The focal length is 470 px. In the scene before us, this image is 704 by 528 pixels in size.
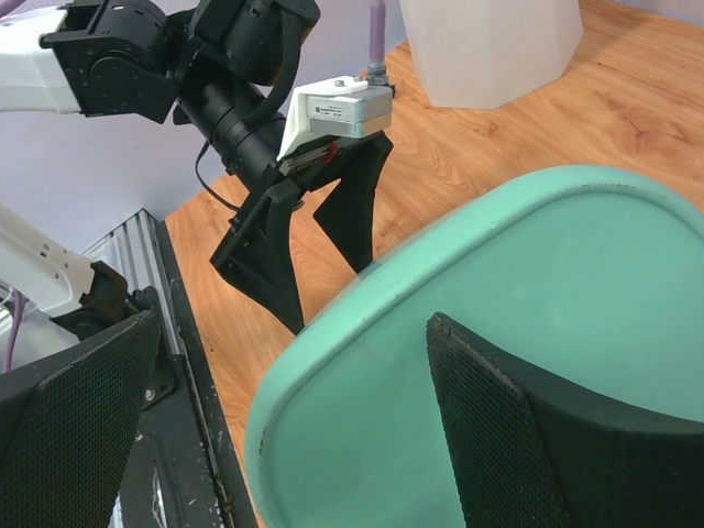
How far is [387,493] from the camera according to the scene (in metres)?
0.164

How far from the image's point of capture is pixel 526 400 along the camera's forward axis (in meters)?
0.085

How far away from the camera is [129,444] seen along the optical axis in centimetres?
12.2

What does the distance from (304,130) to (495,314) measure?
0.189 m

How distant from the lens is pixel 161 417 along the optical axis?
1.841 feet

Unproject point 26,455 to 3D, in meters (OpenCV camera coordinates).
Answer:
(-0.056, 0.033, 0.077)

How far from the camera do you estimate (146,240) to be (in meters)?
0.784

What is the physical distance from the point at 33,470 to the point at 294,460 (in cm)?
8.9

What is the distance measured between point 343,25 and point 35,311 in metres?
0.736

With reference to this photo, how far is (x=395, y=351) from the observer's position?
0.152 metres

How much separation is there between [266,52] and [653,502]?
1.051ft

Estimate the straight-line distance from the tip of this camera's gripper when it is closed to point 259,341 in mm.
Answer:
439

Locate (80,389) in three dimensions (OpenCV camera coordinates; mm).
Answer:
(-57, 27, 95)

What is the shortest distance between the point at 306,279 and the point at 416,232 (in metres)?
0.149

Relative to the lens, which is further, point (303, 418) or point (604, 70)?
point (604, 70)

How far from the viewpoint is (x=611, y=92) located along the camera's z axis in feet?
1.874

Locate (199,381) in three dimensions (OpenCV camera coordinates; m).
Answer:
(-0.190, 0.146, 0.575)

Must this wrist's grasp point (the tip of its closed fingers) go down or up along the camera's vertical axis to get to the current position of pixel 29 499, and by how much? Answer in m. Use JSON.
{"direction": "down", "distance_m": 0.023}

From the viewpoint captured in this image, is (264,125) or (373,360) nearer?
(373,360)

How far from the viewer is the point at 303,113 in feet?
0.940

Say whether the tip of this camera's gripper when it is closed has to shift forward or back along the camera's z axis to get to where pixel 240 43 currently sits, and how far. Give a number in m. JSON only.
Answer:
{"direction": "forward", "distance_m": 0.159}

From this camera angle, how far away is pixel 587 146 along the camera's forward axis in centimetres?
54.3

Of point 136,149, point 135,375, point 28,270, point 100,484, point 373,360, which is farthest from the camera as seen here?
point 136,149

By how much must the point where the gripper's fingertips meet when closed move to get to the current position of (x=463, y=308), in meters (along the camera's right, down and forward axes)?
(0.053, -0.005, 0.002)

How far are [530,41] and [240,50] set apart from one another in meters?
0.410

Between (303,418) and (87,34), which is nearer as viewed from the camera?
(303,418)

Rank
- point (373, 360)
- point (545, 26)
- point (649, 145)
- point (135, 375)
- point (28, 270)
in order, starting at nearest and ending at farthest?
point (135, 375) → point (373, 360) → point (28, 270) → point (649, 145) → point (545, 26)
